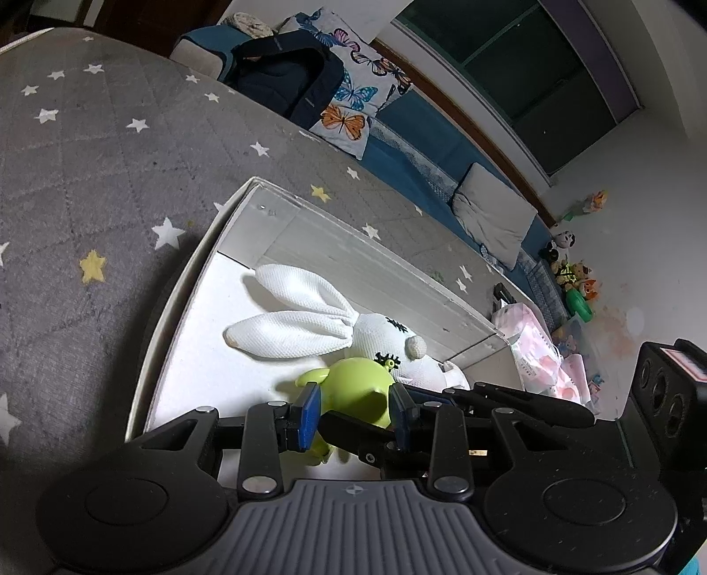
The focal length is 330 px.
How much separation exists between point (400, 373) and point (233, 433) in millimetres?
139

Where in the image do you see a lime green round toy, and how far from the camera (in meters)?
(354, 389), 0.165 meters

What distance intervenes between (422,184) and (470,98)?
1017 millimetres

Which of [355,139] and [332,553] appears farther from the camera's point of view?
[355,139]

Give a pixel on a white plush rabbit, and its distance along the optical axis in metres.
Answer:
(318, 327), 0.200 metres

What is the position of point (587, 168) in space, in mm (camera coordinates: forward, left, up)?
(2187, -2052, 1274)

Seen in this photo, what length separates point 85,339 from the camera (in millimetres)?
131

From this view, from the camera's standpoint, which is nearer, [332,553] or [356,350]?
[332,553]

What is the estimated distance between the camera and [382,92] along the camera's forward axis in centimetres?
125.7

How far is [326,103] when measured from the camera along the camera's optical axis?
1.02 meters

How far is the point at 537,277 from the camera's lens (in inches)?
83.76

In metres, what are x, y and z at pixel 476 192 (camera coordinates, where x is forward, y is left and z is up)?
(1.774, -0.713, 0.712)

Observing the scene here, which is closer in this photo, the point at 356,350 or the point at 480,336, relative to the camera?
the point at 356,350

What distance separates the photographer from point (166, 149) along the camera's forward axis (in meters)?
0.23

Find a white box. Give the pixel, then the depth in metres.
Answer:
(186, 274), 0.117 metres

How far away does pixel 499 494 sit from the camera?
0.179ft

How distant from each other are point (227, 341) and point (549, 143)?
3.15 metres

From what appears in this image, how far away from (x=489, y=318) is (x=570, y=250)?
2295mm

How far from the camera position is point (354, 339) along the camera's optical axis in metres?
0.21

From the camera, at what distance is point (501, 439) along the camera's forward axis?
0.08 meters

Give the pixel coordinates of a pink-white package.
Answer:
(539, 354)
